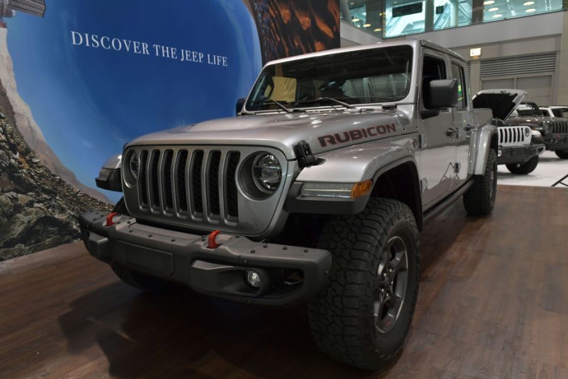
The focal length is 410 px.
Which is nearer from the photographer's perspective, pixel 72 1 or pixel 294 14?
pixel 72 1

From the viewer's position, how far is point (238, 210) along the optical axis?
1.62 metres

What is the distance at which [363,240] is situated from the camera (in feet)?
5.16

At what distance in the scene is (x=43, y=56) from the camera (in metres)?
3.57

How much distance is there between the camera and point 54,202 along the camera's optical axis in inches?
146

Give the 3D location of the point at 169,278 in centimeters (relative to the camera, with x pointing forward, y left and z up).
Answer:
(162, 46, -36)

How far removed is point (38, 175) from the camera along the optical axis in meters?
3.58

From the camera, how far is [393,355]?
1796mm

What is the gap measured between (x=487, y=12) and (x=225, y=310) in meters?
16.1

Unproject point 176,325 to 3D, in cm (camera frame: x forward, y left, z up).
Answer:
(224, 60, -75)

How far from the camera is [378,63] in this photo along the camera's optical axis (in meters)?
2.61

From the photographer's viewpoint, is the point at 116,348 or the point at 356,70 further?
the point at 356,70

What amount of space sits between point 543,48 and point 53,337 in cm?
1669

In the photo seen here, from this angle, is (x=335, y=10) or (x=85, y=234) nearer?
(x=85, y=234)

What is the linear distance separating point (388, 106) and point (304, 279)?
145cm

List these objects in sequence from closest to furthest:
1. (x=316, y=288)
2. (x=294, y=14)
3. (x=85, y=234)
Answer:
(x=316, y=288) < (x=85, y=234) < (x=294, y=14)

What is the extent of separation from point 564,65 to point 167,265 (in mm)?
16476

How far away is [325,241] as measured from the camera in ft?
5.25

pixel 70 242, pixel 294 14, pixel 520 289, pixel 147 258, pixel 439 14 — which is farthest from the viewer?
pixel 439 14

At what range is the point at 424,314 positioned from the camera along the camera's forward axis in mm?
2266

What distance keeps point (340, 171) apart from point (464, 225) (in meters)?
3.02

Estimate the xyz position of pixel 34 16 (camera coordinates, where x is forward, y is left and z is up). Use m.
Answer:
(3.50, 2.15, 1.49)

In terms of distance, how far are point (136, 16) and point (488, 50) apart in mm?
14387
